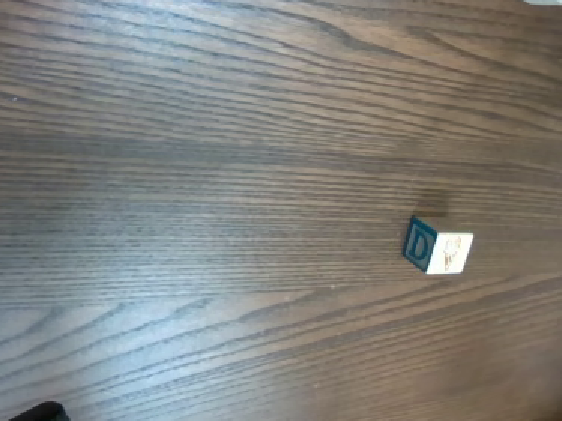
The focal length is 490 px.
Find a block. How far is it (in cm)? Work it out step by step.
Position in the image: (435, 244)
Edge pixels: (406, 236), (466, 256)
Span in pixels = sqrt((466 - 406)^2 + (256 - 236)^2) = 63 px
Physical span: about 4.1 cm
Distance = focal length * physical span / span in pixels = 490 * 4.1 / 63 = 31.9 cm
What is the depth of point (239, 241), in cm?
28.2
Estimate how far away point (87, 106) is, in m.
0.220
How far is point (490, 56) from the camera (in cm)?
29.8
